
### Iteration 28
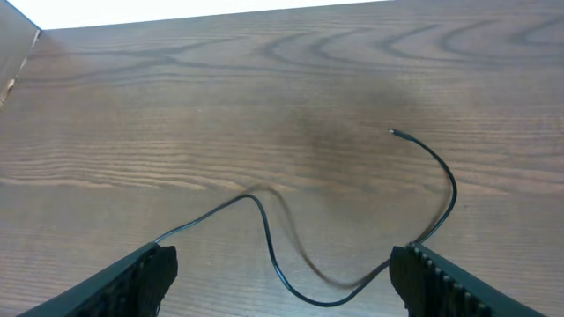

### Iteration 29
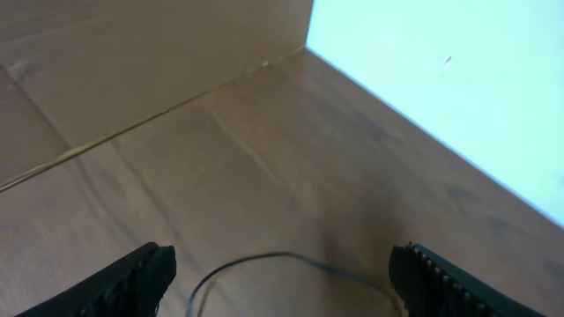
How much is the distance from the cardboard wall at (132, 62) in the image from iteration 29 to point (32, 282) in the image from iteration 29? ~36.6 cm
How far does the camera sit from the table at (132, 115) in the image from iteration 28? ~49.4 cm
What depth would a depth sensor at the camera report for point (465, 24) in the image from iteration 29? ~48.7 cm
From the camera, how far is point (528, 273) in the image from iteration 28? ~32.4 cm
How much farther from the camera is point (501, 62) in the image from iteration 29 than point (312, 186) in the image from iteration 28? 7.8 cm
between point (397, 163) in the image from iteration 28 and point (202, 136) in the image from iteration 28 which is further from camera point (202, 136) in the image from iteration 28
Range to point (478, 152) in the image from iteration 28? ~38.2 cm
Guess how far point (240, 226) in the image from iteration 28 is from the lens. ~39.4 cm
